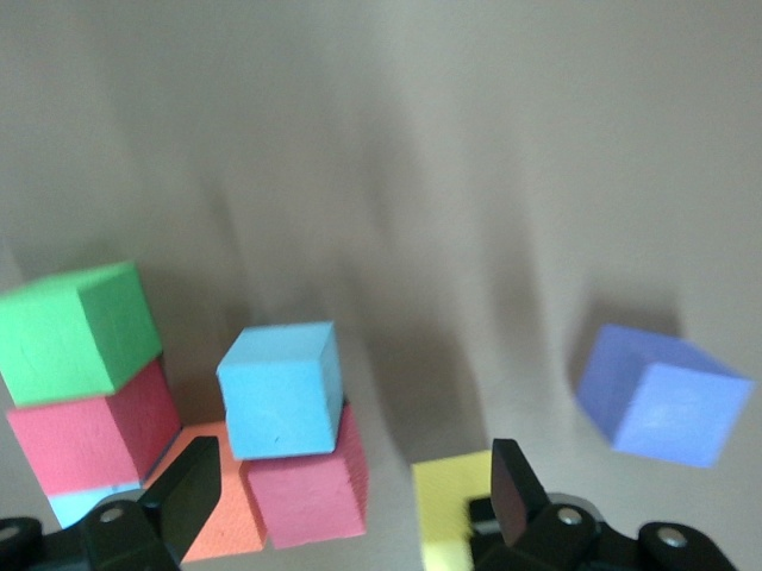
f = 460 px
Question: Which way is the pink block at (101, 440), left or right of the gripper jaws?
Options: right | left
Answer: left

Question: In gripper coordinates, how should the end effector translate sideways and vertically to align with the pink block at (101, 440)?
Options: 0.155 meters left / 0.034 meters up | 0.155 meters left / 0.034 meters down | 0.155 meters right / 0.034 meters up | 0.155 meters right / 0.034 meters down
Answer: 0.155 meters left / 0.034 meters down

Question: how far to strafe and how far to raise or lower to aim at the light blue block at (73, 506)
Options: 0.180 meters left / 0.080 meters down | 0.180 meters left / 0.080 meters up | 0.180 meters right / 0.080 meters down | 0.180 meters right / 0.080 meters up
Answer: 0.180 meters left / 0.080 meters down

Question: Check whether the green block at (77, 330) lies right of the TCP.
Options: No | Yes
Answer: No

